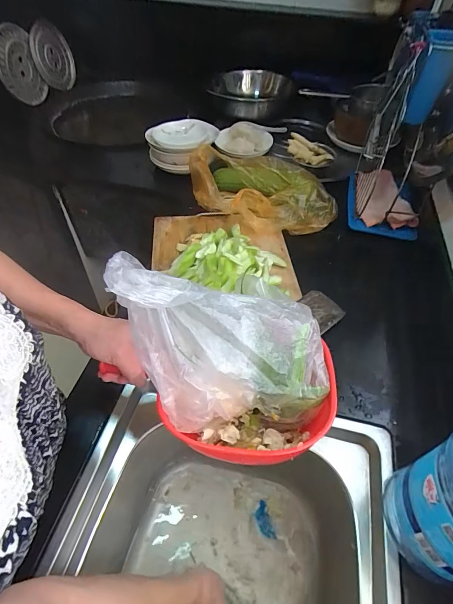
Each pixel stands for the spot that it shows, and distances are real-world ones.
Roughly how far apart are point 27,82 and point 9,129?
0.210 meters

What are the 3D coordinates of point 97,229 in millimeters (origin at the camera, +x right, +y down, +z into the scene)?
(-421, -239, 1123)

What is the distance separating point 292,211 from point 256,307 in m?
0.439

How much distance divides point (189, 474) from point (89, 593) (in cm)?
31.9

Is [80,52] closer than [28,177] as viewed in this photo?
No

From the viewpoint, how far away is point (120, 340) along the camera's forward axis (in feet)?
1.311

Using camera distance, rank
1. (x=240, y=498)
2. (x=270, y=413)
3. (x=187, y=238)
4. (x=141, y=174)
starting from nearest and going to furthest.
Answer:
(x=270, y=413) < (x=240, y=498) < (x=187, y=238) < (x=141, y=174)

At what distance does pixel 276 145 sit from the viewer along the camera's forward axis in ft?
3.334

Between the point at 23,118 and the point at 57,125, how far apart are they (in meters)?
0.110

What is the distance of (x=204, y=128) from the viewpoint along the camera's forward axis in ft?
2.988

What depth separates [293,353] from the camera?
0.369 metres

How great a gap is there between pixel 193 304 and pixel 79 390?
11.27 inches

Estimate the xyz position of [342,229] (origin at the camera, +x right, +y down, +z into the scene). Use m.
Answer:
(0.267, -0.166, 0.789)

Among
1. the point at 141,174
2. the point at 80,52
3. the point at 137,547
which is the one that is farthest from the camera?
the point at 80,52

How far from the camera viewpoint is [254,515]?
2.009 feet

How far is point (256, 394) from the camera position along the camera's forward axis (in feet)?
1.218

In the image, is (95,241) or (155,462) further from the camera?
(95,241)

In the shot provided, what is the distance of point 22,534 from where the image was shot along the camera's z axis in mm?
254

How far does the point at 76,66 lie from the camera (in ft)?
4.065

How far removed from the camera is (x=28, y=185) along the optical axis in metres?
1.010

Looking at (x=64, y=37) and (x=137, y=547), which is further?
(x=64, y=37)

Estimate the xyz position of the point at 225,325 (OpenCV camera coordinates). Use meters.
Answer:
(-0.001, 0.023, 0.340)

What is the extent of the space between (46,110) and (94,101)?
214mm
